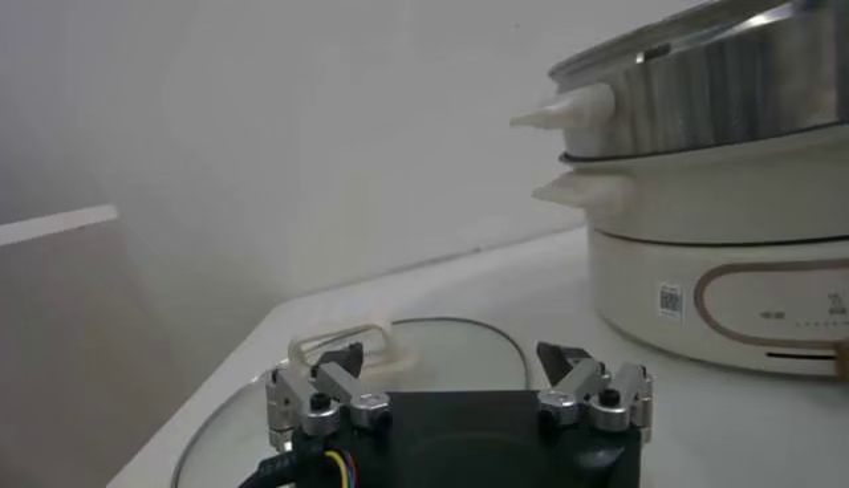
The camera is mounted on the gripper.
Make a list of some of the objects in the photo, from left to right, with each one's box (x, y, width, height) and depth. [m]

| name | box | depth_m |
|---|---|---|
| glass pot lid | [172, 317, 359, 171] | 0.399 |
| white electric cooker | [513, 0, 336, 377] | 0.234 |

